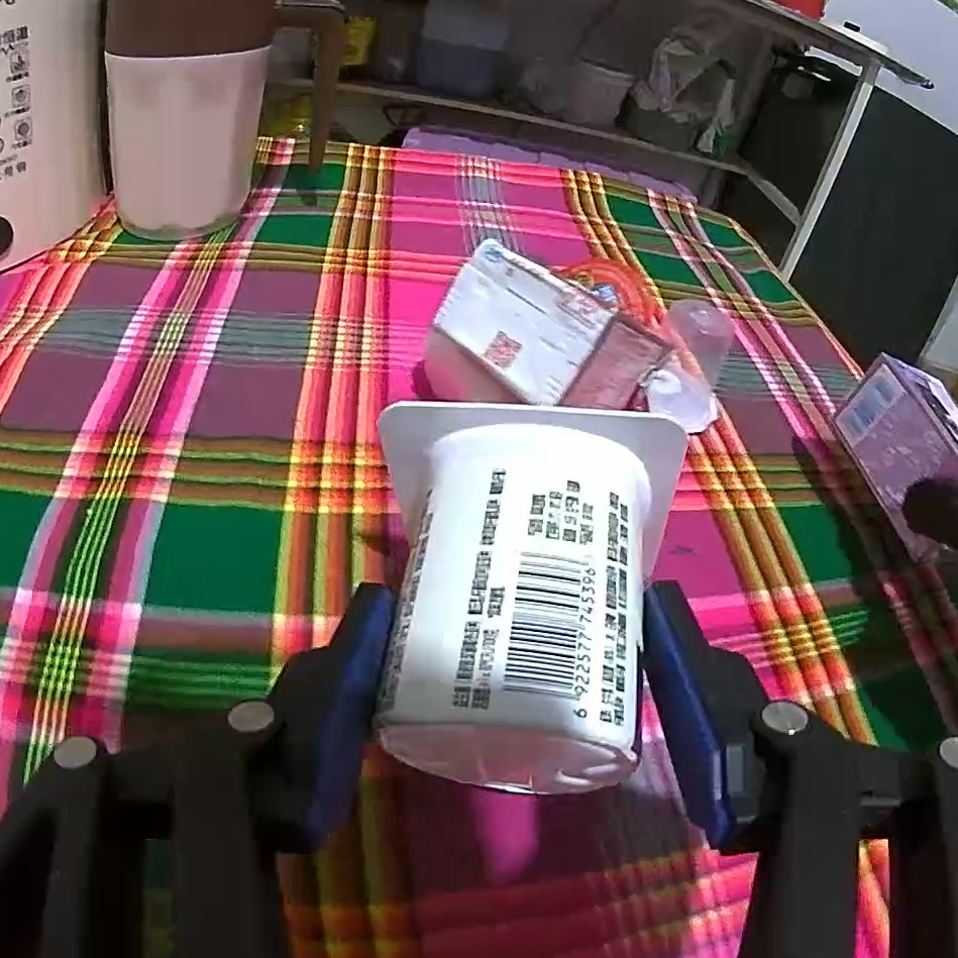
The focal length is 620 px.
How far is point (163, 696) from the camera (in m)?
0.120
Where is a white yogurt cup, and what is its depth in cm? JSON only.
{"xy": [534, 540], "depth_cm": 10.2}
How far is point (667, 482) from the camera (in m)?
0.124
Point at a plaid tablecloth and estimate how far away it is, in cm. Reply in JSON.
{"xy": [140, 530], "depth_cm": 15.0}
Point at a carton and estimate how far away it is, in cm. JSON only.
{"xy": [918, 439], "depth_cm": 18.3}
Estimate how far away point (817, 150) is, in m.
1.091
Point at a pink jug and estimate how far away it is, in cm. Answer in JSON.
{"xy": [186, 116], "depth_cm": 22.0}
